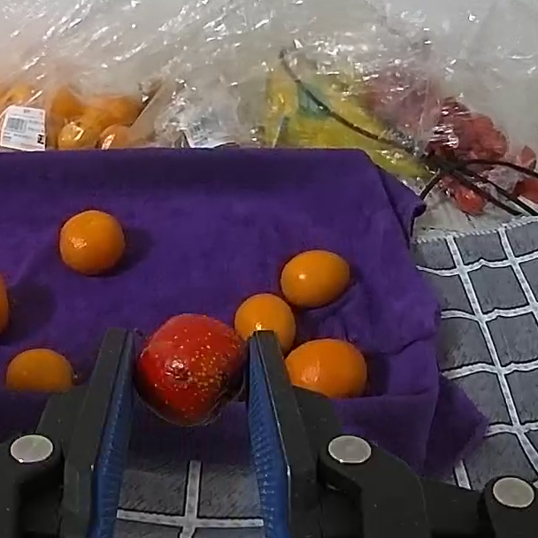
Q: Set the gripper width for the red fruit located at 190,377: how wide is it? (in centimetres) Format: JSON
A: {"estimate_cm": 2.4}
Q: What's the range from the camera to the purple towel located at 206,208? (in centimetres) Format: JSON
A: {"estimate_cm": 38.1}
